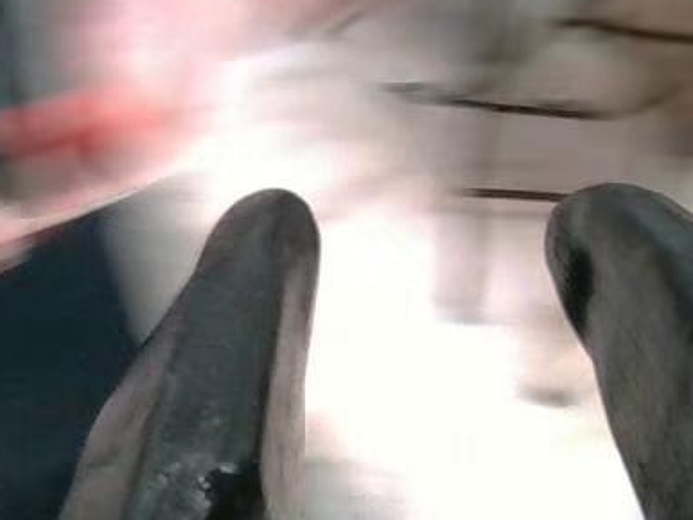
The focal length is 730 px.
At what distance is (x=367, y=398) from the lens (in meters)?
0.985

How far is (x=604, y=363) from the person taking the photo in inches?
3.33

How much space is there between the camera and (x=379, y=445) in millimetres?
946

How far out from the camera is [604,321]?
0.084 meters

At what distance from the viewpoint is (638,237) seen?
79mm

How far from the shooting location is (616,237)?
0.274 ft

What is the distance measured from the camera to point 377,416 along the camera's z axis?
3.189 feet
